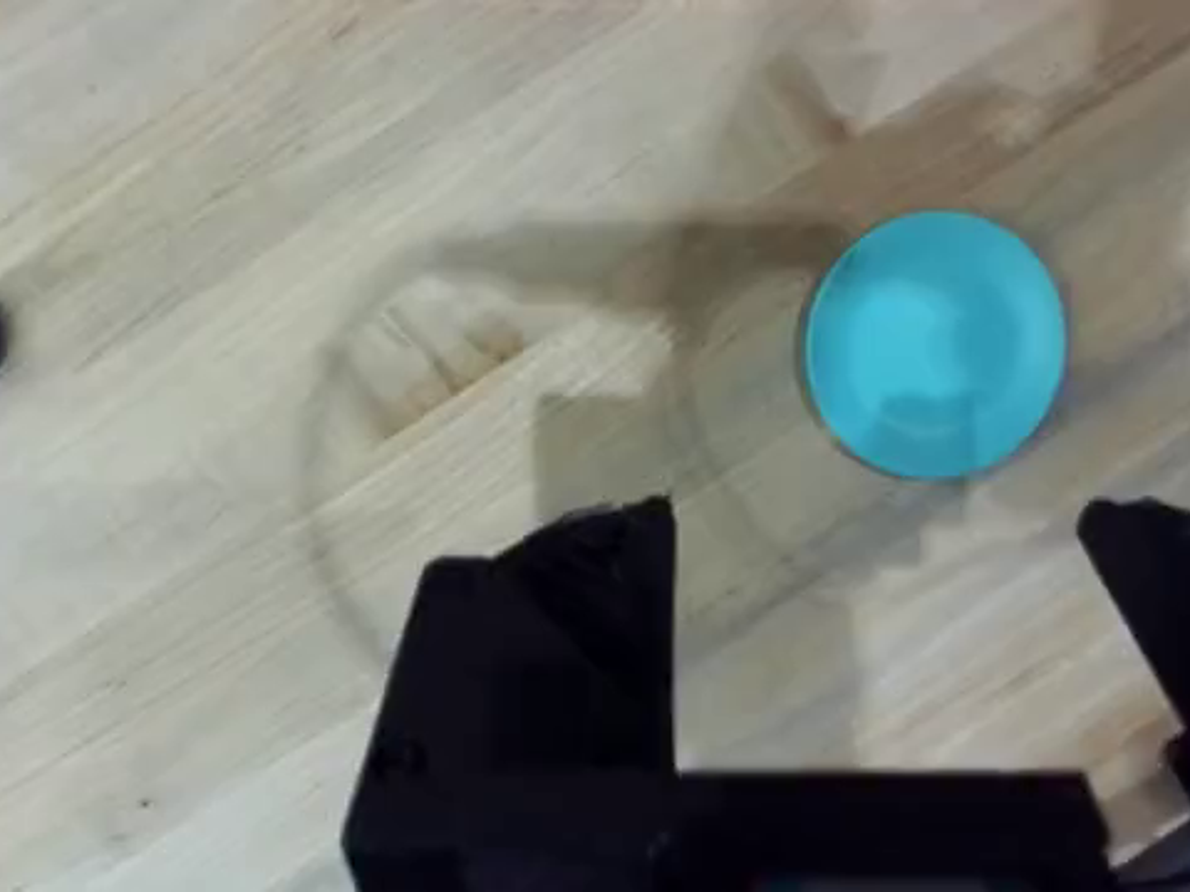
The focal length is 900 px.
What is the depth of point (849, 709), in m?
0.416
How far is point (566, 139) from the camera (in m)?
0.376
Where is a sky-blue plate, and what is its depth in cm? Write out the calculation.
Pixel: (938, 325)
Edge pixels: (934, 211), (934, 476)
Span in the image = 476 − 211 = 265 px
Actual span ≈ 11.4 cm
Depth = focal length × actual span / span in the image = 900 × 11.4 / 265 = 38.7 cm
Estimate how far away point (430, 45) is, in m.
0.368
